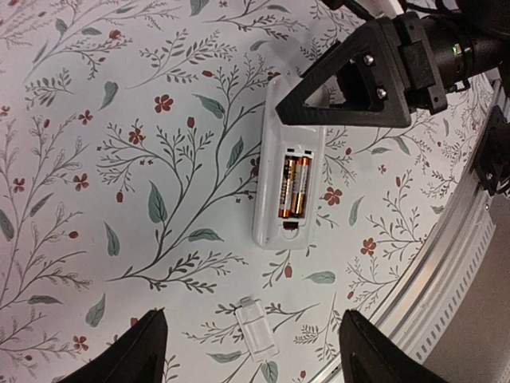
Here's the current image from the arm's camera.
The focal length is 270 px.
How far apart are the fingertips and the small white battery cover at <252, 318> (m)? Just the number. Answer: 0.126
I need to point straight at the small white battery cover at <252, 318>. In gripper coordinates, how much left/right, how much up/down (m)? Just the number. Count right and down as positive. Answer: (-0.001, 0.097)
